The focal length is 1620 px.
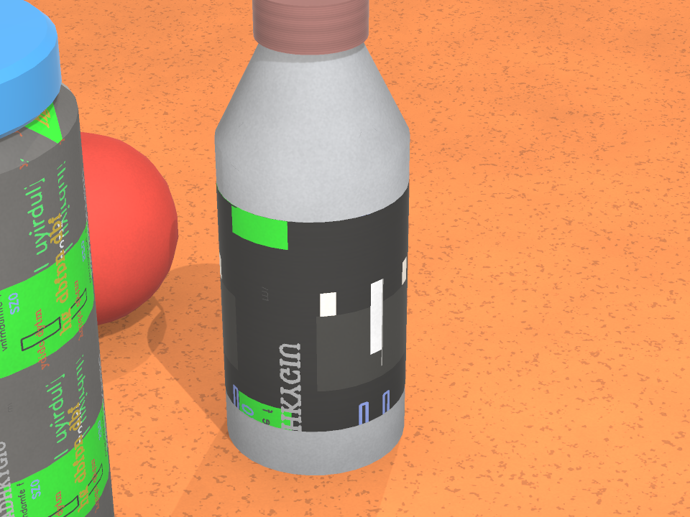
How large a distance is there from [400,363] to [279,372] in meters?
0.037

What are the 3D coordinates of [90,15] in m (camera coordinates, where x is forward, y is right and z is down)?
(0.779, -0.122, -0.117)

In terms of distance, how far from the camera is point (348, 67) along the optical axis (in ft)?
1.351

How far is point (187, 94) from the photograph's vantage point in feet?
2.277

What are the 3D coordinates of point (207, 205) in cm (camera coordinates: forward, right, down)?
(60.2, -5.1, -2.0)

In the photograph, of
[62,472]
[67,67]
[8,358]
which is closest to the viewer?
[8,358]

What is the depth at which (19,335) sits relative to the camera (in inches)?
14.10

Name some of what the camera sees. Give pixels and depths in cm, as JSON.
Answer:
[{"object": "bottle", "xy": [313, 244], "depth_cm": 42.0}]

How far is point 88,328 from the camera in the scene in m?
0.383

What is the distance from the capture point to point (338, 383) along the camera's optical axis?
1.448ft

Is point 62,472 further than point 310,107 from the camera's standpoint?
No

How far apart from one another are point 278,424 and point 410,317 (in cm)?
9.5

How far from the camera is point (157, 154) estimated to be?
642 millimetres

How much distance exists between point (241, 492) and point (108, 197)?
0.105m

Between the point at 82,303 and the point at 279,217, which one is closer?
the point at 82,303

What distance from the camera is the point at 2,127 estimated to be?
0.339 metres

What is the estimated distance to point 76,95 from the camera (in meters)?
0.693

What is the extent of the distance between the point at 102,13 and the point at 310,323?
15.39 inches
